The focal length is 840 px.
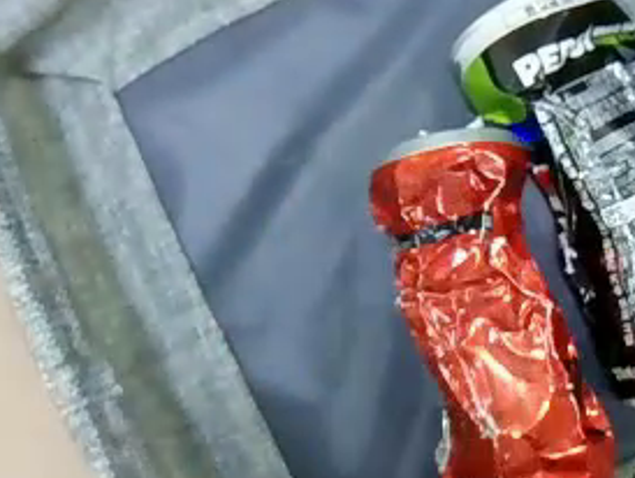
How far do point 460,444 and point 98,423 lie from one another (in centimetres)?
10.7

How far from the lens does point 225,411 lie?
0.289 meters

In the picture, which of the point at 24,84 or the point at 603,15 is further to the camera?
the point at 24,84

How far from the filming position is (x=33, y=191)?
0.857ft

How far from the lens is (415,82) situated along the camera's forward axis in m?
0.296

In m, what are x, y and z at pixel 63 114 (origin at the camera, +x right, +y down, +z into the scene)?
(-0.096, -0.047, 0.305)

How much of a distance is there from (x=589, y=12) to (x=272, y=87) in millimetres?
118

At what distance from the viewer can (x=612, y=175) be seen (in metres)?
0.240

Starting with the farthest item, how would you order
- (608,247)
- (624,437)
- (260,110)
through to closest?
1. (260,110)
2. (624,437)
3. (608,247)

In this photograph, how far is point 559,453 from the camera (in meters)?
0.234

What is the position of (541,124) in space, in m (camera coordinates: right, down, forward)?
(0.067, -0.035, 0.245)

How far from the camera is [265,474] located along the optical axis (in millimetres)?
284

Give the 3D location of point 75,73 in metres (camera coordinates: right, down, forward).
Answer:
(-0.092, -0.064, 0.308)

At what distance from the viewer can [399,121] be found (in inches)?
11.63

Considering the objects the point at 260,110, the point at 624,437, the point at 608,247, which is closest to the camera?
the point at 608,247

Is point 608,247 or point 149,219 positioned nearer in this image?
point 608,247

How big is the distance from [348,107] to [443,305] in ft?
0.292

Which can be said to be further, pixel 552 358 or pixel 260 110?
pixel 260 110

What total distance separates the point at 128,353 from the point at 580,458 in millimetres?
150

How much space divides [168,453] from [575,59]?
7.01 inches

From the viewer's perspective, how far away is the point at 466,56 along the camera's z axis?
25.1cm

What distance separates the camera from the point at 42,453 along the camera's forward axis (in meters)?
0.314

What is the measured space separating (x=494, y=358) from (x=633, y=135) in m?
0.080
